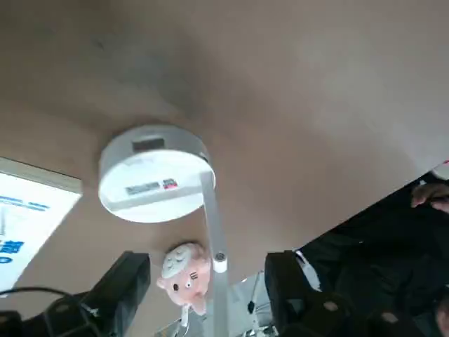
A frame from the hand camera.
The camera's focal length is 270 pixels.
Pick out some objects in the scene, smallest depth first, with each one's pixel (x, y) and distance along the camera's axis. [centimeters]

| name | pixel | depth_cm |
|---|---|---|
| white round lamp | [149, 174] | 25.5 |
| white box | [34, 201] | 26.6 |
| pink plush toy | [185, 277] | 40.9 |

